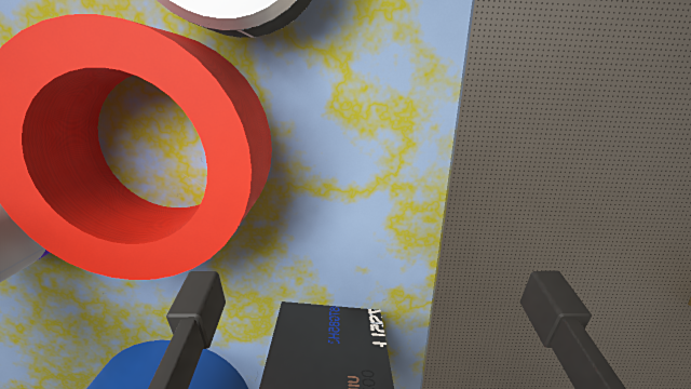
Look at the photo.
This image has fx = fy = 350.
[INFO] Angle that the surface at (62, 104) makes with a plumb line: 0°
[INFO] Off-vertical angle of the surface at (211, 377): 0°
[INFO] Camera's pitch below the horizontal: 72°
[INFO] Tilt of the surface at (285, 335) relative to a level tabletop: 90°
